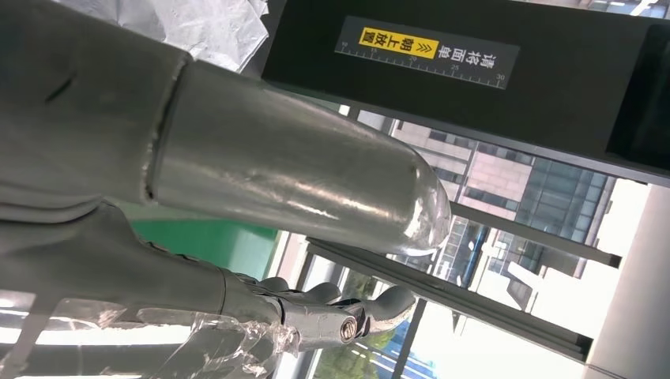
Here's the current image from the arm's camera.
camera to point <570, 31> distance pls 34.1 cm
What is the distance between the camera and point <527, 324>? 181.2 cm
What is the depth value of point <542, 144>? 33.9 cm
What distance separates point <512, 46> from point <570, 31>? 5.3 cm
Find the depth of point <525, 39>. 35.4 cm
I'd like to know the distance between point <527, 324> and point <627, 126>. 184.2 cm
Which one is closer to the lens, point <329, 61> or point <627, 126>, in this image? Point <627, 126>
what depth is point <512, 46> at 35.7 cm
